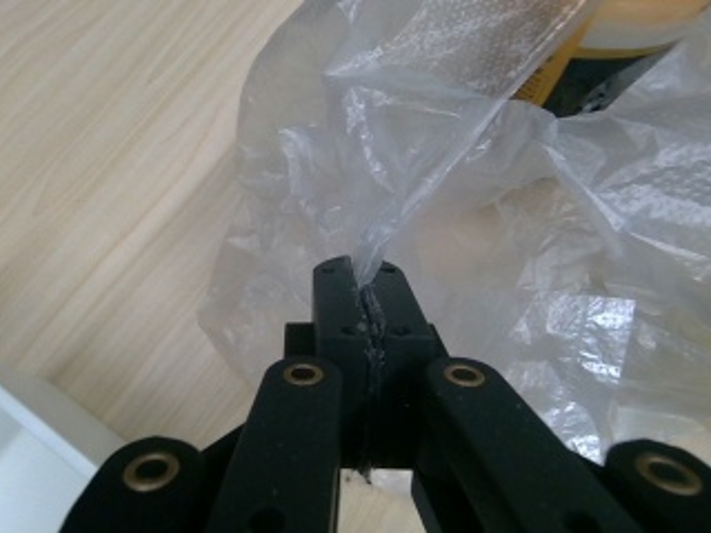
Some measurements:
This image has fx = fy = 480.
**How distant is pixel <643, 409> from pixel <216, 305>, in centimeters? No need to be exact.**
19

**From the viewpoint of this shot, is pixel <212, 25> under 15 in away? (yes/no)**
yes

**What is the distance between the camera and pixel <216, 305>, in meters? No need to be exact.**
0.23

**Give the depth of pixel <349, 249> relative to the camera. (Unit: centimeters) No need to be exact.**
13

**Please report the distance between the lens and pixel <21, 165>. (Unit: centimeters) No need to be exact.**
25

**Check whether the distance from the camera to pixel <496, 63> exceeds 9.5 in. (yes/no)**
no

